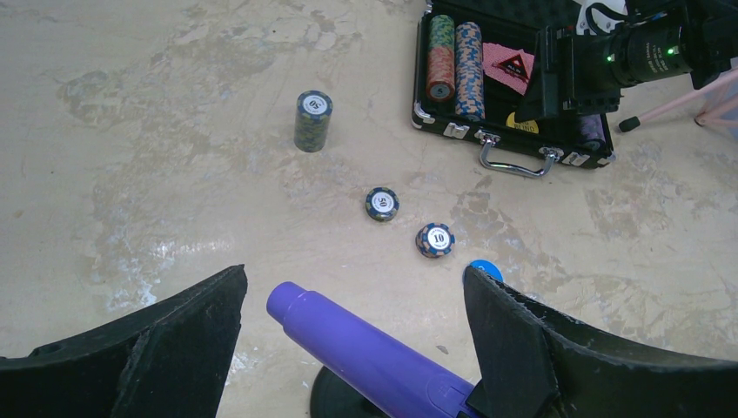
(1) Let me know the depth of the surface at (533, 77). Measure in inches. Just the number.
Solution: 18
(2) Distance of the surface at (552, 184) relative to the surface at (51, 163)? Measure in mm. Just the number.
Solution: 606
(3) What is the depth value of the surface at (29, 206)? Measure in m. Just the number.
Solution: 0.37
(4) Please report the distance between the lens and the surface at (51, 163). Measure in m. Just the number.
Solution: 0.39
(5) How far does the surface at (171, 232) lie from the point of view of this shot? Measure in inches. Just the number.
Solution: 15
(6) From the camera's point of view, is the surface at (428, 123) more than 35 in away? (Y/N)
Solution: N.
